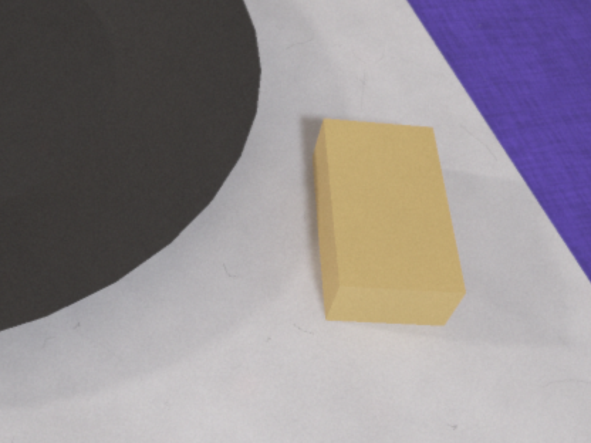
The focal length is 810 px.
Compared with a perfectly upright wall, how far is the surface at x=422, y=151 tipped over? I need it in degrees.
90°

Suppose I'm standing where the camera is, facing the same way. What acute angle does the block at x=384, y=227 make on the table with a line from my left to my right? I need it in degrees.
87°

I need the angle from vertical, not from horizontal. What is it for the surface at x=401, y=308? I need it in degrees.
0°

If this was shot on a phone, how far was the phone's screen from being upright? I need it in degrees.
52°

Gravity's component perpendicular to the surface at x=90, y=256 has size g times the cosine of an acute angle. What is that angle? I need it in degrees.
13°

